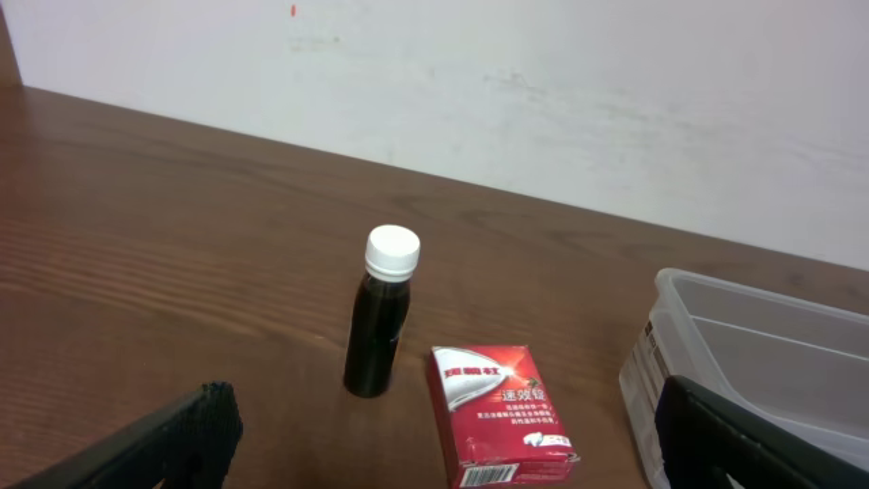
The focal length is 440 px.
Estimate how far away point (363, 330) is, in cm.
26.4
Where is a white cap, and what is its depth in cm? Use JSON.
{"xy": [394, 242], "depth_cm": 23.9}
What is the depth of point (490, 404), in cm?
26.5
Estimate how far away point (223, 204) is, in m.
0.438
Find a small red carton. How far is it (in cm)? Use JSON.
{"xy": [505, 443], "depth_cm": 24.4}
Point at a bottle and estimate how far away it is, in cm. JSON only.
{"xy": [382, 306], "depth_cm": 25.1}
